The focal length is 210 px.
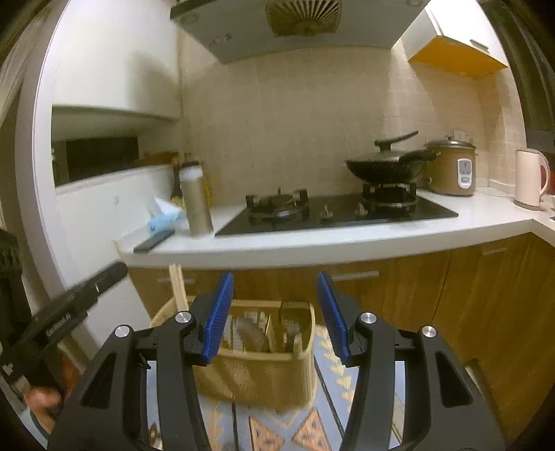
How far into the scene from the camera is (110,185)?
0.54 meters

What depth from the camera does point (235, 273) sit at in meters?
0.52

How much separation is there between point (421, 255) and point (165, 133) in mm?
1261

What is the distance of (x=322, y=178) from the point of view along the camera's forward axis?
3.211ft

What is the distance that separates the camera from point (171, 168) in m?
0.90

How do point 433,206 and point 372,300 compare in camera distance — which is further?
point 433,206

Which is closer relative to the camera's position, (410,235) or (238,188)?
(410,235)

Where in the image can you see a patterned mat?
(305, 430)

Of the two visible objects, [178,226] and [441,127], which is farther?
[441,127]

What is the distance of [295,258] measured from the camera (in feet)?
1.54

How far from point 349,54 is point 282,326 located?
1.15 meters

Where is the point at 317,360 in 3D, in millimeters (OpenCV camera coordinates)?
(64, 209, 282)

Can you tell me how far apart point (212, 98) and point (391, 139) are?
864 millimetres

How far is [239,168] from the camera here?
1.02 m

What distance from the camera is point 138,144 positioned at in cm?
102.6

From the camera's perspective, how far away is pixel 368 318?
2.96 inches

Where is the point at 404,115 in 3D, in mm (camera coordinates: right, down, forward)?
(634, -543, 809)

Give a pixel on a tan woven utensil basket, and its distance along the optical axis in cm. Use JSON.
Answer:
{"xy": [264, 375], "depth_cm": 17.4}

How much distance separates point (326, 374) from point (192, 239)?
50.0 cm
